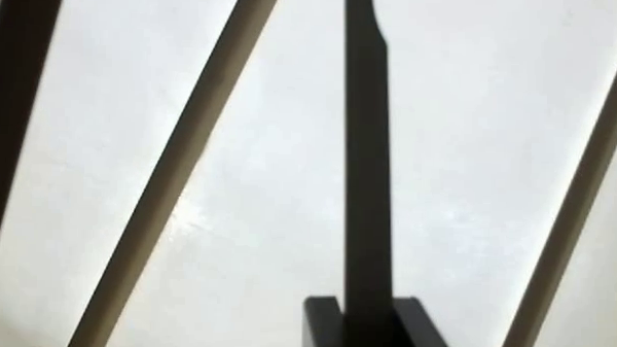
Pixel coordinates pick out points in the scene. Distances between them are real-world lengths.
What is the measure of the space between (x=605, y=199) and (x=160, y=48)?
288mm

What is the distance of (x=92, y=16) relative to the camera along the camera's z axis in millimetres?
443

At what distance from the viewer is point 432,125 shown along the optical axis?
474mm

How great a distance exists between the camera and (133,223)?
41.5 centimetres

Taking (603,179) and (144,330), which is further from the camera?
(603,179)

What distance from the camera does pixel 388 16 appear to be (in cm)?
48.1

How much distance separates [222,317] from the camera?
0.421m

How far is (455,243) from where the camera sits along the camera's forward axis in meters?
0.463

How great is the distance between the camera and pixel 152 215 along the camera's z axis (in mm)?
418

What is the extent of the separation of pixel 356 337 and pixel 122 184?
29.3cm

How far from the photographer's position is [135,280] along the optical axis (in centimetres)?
41.2

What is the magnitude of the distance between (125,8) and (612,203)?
0.321 meters

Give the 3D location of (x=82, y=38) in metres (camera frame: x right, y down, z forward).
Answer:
(-0.132, -0.078, 0.438)

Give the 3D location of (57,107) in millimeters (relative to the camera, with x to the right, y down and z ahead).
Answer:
(-144, -38, 426)

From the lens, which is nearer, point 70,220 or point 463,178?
point 70,220

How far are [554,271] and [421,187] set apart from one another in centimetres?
9.7

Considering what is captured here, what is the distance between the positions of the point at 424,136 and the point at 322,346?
34.1 cm

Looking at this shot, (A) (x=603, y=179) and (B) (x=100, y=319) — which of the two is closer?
(B) (x=100, y=319)

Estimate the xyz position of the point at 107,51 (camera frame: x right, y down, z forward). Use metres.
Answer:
(-0.117, -0.070, 0.439)

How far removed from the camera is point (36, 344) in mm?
395

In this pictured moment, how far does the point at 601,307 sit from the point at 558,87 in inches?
5.48
